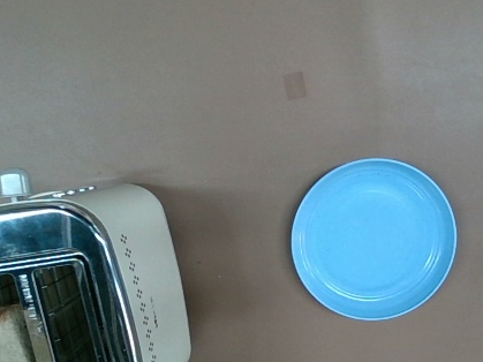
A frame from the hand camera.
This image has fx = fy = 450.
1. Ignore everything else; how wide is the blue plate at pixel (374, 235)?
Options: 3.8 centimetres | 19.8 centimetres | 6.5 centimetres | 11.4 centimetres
19.8 centimetres
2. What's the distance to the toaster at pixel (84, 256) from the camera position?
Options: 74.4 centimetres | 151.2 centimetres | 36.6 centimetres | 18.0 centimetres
36.6 centimetres
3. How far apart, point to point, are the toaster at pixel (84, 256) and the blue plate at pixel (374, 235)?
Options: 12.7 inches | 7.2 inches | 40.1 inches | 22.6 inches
12.7 inches
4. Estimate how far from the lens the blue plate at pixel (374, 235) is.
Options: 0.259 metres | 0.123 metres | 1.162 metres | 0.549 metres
0.549 metres
